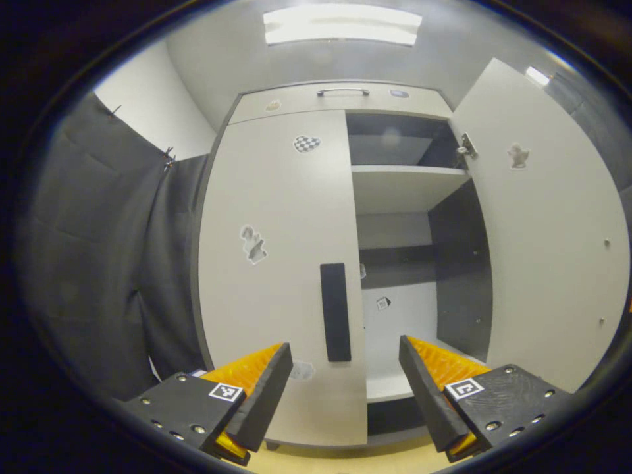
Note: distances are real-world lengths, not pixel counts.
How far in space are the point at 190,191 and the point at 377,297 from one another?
3.591 feet

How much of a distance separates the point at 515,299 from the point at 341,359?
11.44 inches

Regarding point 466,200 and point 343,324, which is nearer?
point 343,324

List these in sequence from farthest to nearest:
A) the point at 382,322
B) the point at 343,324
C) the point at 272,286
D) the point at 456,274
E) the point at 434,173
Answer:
the point at 382,322 > the point at 456,274 > the point at 434,173 > the point at 272,286 > the point at 343,324

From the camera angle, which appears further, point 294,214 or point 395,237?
point 395,237

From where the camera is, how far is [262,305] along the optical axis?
0.936ft

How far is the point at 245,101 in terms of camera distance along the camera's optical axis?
0.423 meters

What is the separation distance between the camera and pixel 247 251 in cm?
30.8

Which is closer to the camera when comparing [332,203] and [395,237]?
[332,203]

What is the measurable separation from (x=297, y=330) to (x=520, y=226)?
0.379 metres

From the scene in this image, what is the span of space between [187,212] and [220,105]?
6.580 ft

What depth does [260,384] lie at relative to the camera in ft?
0.271

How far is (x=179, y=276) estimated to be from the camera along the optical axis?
2.770 ft

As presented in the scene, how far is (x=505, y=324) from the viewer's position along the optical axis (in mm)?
218

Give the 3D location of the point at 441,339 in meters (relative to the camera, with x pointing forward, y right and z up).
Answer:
(0.465, 0.355, -0.343)

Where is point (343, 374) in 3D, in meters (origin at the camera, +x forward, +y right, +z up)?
(0.243, 0.033, -0.227)

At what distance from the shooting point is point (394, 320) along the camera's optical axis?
53.7cm

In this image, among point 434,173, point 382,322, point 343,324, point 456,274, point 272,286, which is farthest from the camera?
point 382,322

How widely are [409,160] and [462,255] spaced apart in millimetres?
362

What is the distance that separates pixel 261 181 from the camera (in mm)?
337

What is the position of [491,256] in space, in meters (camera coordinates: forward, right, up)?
(0.282, 0.315, -0.039)

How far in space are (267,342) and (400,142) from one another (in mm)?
583

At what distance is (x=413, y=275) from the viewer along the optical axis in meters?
0.555
